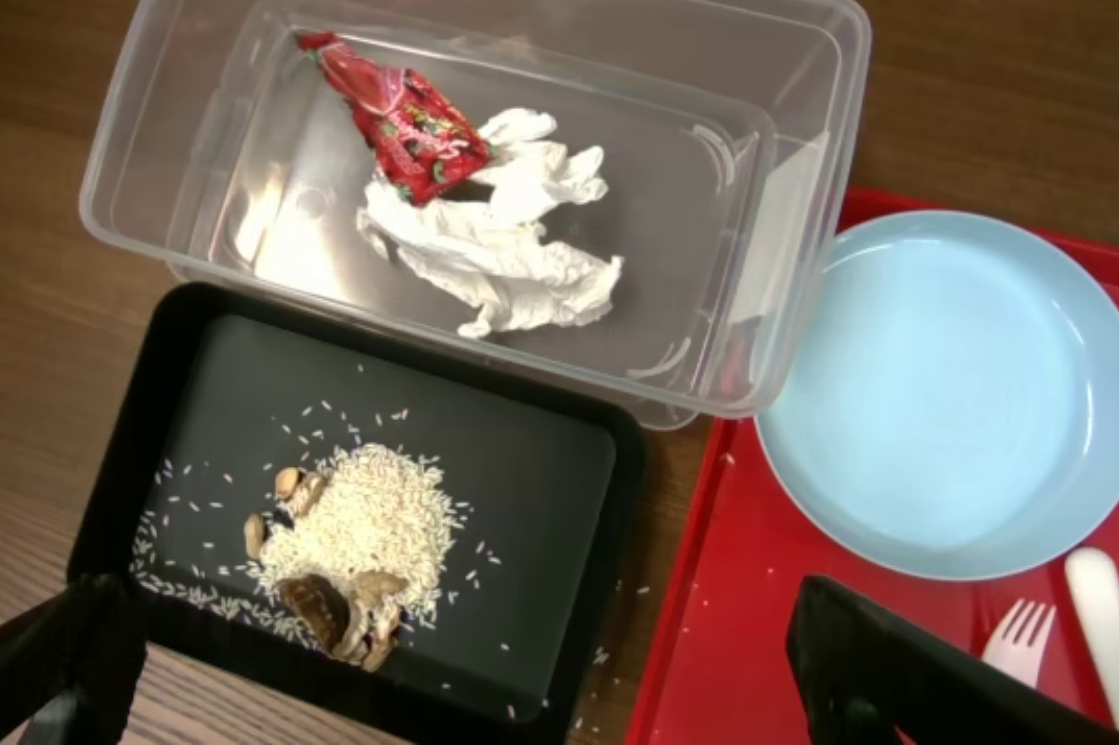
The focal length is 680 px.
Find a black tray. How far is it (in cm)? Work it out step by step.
Pixel: (245, 362)
Endpoints: (109, 447), (606, 601)
Apparent span = sqrt((606 - 109)^2 + (601 - 447)^2) = 520 px
Actual span ≈ 27.3 cm
Distance = focal length * actual span / apparent span = 680 * 27.3 / 520 = 35.7 cm
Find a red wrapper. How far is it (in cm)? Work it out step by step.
Pixel: (431, 149)
Endpoints: (358, 126), (420, 77)
Apparent span = sqrt((420 - 358)^2 + (126 - 77)^2) = 79 px
Actual span ≈ 4.5 cm
Distance = focal length * actual span / apparent span = 680 * 4.5 / 79 = 38.7 cm
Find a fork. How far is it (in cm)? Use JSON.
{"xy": [1015, 647], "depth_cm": 33.3}
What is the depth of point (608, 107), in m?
0.389
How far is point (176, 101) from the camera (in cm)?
34.6
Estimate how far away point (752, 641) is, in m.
0.350
